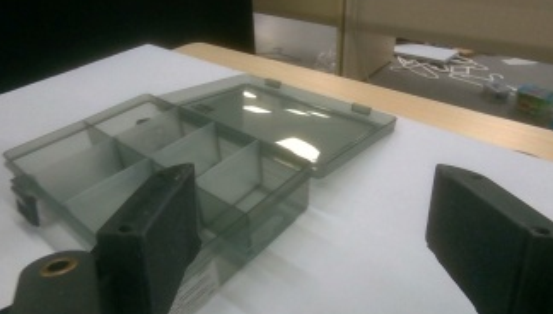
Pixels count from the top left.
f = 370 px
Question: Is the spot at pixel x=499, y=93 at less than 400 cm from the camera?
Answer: yes

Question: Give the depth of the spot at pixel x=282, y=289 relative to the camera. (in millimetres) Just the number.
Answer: 219

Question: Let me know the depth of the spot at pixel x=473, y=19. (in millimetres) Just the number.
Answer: 1408

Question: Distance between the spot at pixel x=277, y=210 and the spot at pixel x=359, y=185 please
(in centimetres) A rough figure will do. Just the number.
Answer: 9

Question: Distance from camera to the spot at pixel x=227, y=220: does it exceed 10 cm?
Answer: yes

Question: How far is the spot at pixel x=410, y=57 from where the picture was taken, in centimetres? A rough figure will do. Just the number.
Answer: 225

